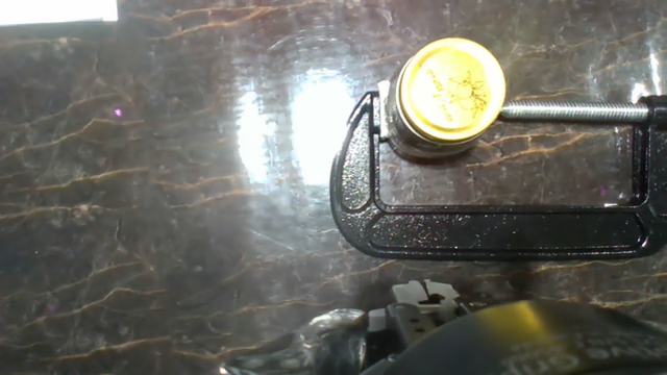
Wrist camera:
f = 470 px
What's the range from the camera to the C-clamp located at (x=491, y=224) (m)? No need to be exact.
0.40

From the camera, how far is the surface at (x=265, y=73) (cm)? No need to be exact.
41

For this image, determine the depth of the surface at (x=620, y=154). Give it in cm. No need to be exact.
41

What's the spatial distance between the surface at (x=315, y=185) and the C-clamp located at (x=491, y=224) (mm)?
153

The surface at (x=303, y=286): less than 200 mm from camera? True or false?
false

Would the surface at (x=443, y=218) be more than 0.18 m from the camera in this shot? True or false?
true

